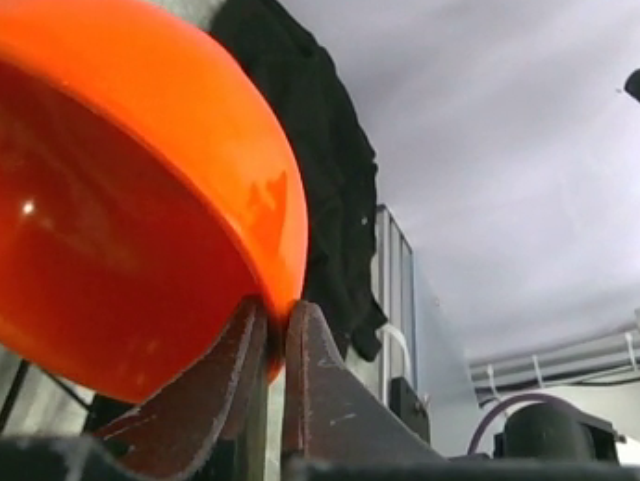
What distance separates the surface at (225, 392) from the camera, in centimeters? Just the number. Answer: 9.4
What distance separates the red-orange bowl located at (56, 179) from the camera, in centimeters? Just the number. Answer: 19.2
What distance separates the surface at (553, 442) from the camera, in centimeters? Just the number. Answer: 49.8
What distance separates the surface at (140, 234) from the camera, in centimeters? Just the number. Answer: 19.7
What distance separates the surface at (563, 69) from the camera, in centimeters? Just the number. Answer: 60.9
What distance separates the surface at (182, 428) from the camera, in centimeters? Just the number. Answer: 8.1
